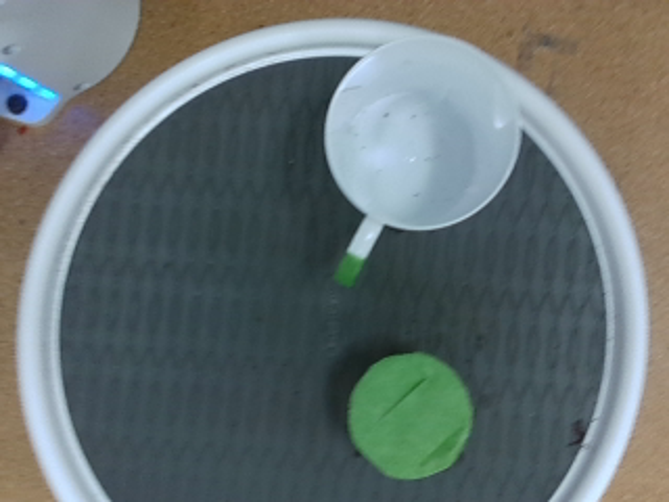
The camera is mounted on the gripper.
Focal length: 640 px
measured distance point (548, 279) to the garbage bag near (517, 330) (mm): Garbage bag not found
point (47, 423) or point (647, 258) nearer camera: point (47, 423)
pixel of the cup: (425, 130)
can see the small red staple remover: No
